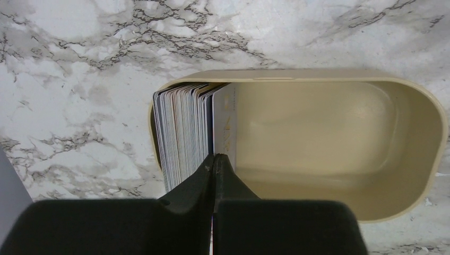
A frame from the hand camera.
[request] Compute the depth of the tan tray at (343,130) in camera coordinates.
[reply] Around 18.1 centimetres.
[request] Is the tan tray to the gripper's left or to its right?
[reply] Right.
